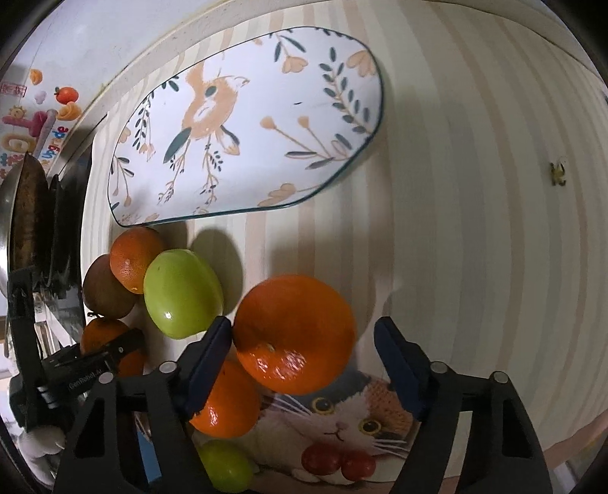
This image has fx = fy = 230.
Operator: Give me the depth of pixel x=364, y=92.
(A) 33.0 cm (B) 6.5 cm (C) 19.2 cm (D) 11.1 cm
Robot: (D) 11.1 cm
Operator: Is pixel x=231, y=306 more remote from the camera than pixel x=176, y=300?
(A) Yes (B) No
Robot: (A) Yes
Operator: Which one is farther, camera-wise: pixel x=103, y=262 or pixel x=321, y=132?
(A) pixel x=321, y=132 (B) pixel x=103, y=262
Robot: (B) pixel x=103, y=262
